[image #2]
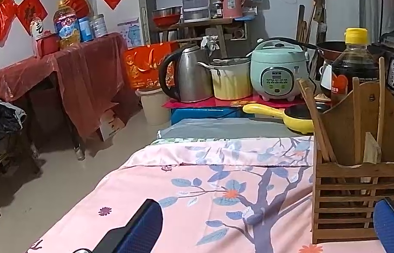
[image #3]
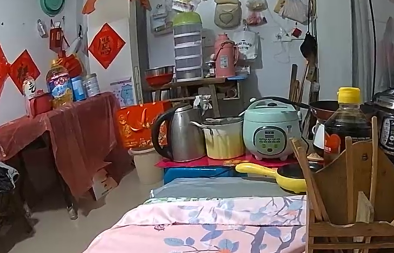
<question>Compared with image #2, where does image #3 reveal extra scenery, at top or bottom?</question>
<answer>top</answer>
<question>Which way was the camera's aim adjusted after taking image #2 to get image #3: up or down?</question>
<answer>up</answer>
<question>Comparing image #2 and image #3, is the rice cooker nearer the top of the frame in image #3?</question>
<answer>no</answer>
